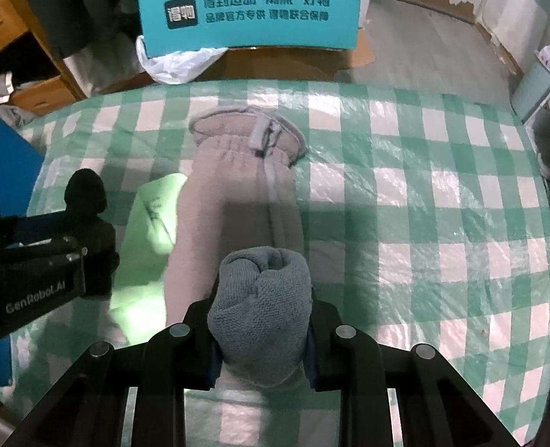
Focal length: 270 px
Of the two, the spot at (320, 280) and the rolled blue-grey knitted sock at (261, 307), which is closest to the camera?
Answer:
the rolled blue-grey knitted sock at (261, 307)
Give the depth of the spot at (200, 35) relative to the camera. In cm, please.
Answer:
33.1 cm
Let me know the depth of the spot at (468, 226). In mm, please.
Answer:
208 mm
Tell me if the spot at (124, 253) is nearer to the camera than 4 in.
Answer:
no
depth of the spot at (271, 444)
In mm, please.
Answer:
156 mm
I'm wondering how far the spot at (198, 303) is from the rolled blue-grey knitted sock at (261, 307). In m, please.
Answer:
0.031 m
